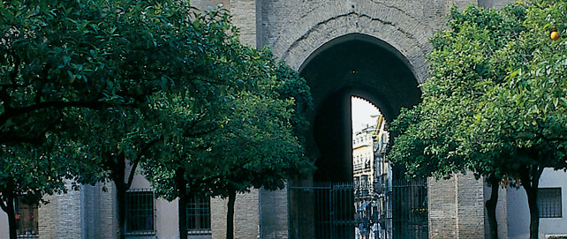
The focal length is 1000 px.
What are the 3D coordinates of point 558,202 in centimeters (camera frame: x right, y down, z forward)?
(851, 257, 3034)

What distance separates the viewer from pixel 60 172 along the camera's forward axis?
1402cm

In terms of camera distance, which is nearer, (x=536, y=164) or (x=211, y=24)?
(x=211, y=24)

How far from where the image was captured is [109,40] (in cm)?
897

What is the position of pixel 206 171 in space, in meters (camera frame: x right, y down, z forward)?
(-1.46, 0.99, 19.17)

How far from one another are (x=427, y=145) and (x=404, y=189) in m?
10.5

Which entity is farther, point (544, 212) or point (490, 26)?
point (544, 212)

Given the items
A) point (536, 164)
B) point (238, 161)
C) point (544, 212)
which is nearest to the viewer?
point (536, 164)

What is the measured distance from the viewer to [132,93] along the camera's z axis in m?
9.32

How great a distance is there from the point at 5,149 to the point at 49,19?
93.1 inches

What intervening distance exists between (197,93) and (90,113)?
1.02 meters

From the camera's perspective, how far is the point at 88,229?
29835mm

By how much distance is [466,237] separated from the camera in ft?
91.0

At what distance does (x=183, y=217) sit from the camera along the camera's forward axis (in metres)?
21.5

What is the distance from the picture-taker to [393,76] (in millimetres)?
32921

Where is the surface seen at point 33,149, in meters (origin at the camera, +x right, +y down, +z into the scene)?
(-2.54, 0.31, 10.40)

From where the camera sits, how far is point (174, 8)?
10.7m

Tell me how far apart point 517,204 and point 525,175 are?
1199 centimetres

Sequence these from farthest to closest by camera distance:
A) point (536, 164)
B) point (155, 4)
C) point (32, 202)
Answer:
point (32, 202) → point (536, 164) → point (155, 4)

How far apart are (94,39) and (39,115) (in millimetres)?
1107

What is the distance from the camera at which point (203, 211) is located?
30.7 metres

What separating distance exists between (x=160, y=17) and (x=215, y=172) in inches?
399
